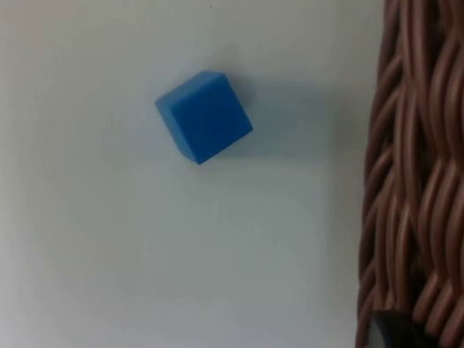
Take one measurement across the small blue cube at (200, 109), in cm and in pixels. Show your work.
True size ≈ 3.7 cm
Edges: (184, 82), (224, 149)
Size in pixels = √((224 - 184)² + (149 - 82)²) = 78 px
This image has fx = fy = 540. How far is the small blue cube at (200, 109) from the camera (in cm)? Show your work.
Depth = focal length · true size / size in pixels = 540 · 3.7 / 78 = 25.6 cm
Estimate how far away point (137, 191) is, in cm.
26.1
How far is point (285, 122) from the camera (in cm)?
27.9
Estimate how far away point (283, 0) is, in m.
0.265
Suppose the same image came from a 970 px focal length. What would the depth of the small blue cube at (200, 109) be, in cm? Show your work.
Depth = focal length · true size / size in pixels = 970 · 3.7 / 78 = 46.0 cm
